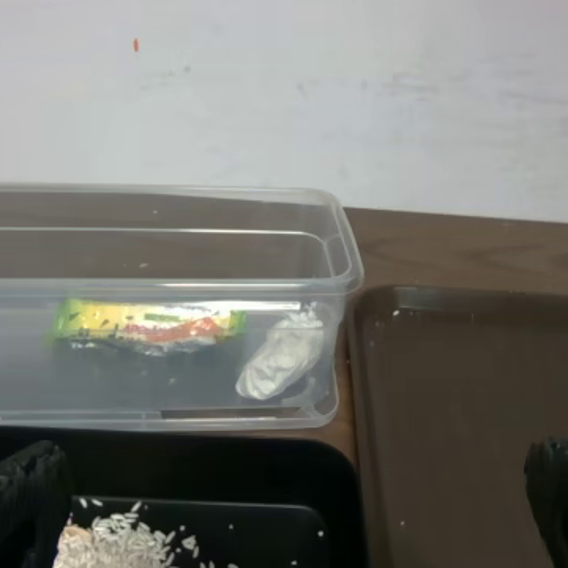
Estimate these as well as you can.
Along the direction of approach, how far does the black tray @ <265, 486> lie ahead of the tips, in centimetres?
12.1 centimetres

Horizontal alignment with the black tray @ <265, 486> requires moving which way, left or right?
left

